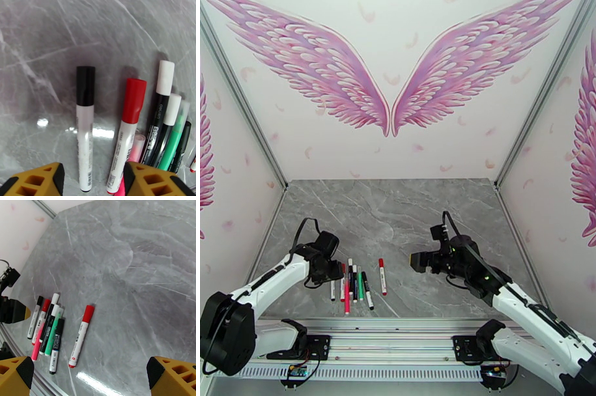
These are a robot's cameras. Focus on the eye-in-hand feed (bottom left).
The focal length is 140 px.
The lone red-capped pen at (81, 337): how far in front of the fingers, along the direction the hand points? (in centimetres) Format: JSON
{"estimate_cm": 15.6}

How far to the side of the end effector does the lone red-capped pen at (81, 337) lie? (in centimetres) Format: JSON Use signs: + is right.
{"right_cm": -2.0}

